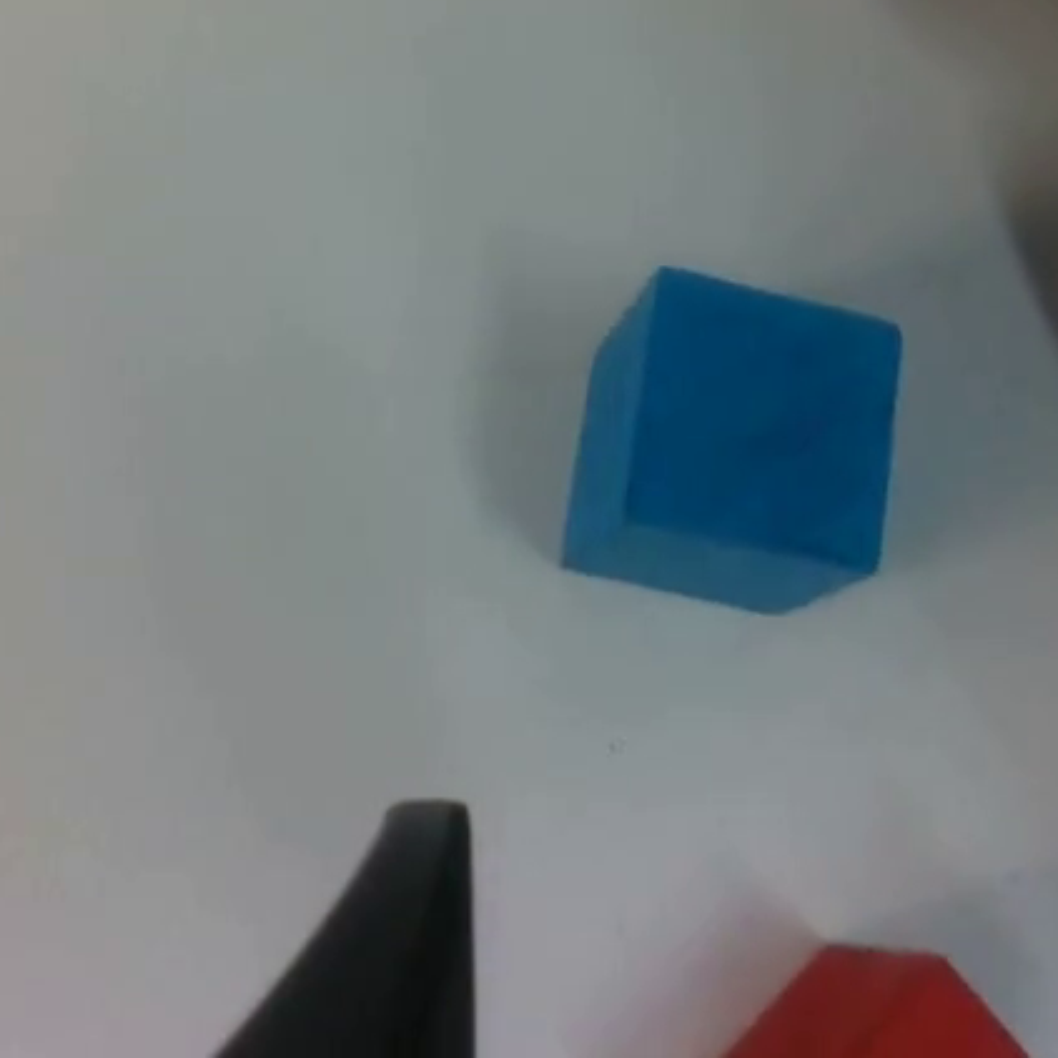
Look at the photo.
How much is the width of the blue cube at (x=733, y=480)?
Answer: 6.3 centimeters
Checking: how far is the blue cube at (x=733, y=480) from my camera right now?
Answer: 27.8 centimeters
